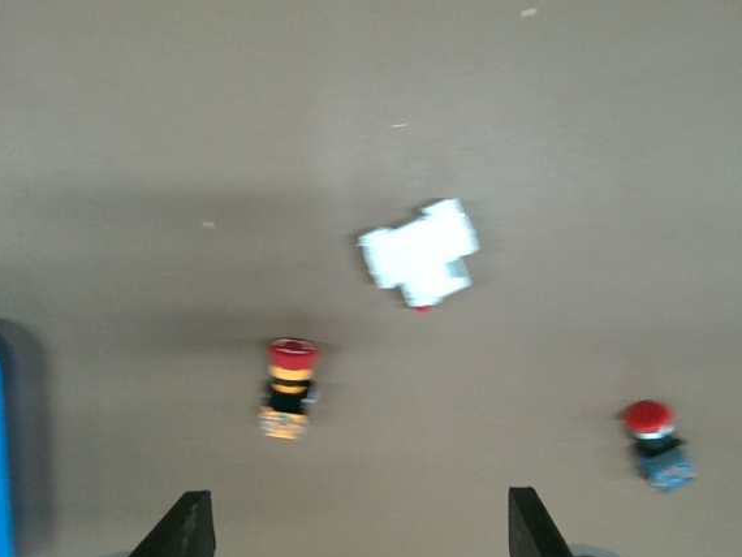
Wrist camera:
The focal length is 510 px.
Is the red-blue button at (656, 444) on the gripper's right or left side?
Right.

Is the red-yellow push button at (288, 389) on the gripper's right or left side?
Left.

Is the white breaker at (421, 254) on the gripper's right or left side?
Right.

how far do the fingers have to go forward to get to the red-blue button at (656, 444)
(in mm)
268 millimeters.

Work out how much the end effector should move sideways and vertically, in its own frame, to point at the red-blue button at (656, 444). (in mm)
246 millimeters to the right, 87 millimeters down.

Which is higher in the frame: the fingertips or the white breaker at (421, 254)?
The white breaker at (421, 254).

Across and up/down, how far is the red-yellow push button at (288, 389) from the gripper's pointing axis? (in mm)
71 millimeters to the left, 28 millimeters down.

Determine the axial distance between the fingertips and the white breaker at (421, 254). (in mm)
224 millimeters.

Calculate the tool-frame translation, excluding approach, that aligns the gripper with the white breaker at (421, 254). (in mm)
34 millimeters to the right, 79 millimeters up.

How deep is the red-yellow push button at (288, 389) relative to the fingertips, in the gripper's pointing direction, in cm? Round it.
24 centimeters.

